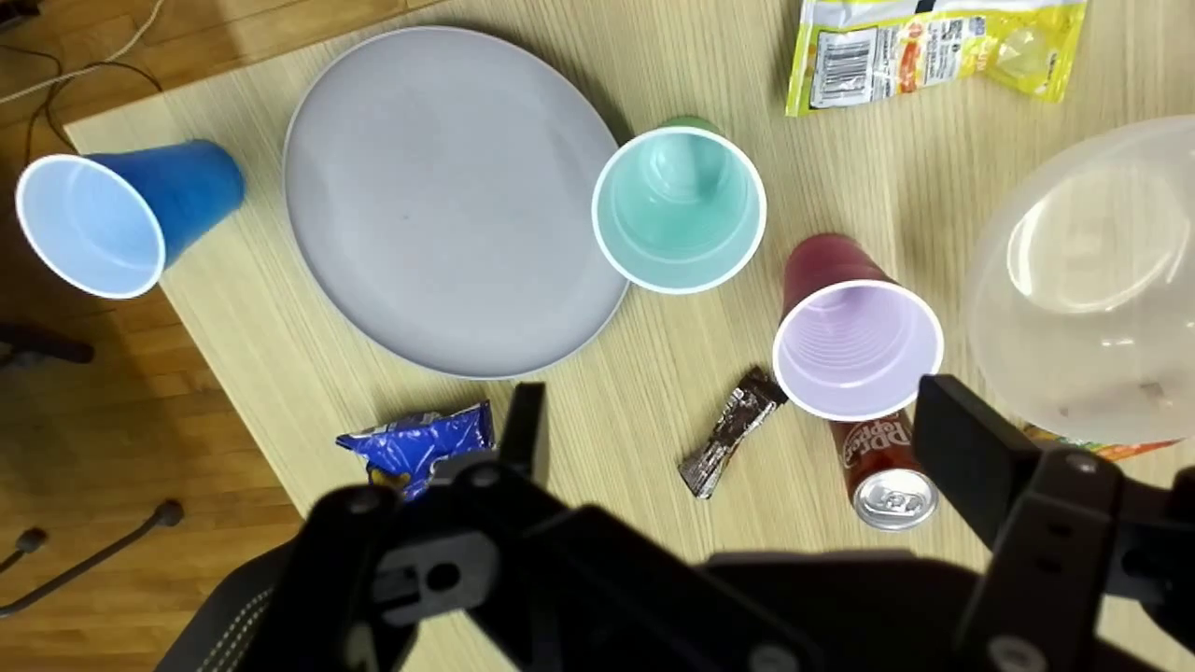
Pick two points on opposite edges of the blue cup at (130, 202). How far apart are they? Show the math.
Actual size ≈ 9.0 cm
Opposite edges: (126, 153), (140, 293)
Size in pixels = √((140 − 126)² + (293 − 153)²) = 141 px
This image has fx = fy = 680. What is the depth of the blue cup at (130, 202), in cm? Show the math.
Distance = focal length × actual size ÷ size in pixels = 680 × 9.0 ÷ 141 = 43.4 cm
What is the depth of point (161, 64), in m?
1.24
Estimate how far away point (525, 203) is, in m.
0.49
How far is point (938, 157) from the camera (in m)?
0.44
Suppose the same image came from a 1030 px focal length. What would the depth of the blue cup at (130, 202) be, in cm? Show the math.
Distance = focal length × actual size ÷ size in pixels = 1030 × 9.0 ÷ 141 = 65.7 cm
